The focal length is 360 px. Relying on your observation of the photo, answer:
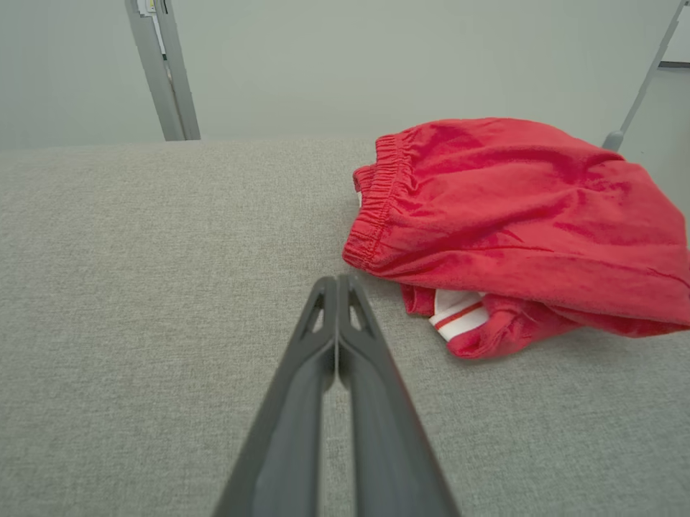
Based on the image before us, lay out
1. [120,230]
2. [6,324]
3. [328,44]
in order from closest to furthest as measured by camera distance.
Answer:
[6,324] < [120,230] < [328,44]

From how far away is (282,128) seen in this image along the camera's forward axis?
0.729 meters

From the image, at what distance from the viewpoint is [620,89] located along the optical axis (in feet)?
2.487

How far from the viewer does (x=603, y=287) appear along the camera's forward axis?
0.175m

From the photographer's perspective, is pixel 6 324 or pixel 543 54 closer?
pixel 6 324

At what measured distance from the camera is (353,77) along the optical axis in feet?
2.244

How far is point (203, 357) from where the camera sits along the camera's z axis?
0.603ft

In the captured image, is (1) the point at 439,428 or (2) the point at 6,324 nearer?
(1) the point at 439,428

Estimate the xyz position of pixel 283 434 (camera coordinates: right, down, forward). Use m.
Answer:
(-0.011, 0.030, 0.060)

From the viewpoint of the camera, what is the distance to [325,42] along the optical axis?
0.640 meters

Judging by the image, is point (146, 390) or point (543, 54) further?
point (543, 54)

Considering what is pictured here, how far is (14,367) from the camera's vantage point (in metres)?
0.171

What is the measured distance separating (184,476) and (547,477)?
6.12 inches

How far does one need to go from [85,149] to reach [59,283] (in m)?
0.258

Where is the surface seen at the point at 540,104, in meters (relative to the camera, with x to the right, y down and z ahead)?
(0.411, -0.325, 0.760)

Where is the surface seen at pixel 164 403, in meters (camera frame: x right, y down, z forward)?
(-0.088, 0.071, 0.166)

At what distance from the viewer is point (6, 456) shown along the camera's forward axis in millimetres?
144

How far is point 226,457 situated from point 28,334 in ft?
0.453

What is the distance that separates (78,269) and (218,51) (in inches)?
22.17

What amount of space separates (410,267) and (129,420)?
160mm

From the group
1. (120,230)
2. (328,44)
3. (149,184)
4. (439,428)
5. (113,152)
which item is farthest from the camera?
(328,44)

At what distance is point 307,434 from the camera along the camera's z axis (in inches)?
2.44

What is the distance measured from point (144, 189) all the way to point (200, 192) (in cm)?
5.3
